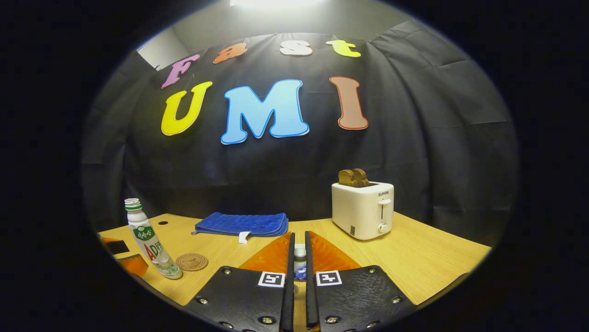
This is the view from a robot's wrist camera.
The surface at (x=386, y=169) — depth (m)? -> 0.568
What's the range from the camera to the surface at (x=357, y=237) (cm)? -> 30.5
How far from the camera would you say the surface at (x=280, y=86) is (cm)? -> 55.3
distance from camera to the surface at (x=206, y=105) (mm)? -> 522
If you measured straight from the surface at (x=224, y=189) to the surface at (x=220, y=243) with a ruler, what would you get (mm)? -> 260
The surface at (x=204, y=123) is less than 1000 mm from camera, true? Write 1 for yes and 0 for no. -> 1
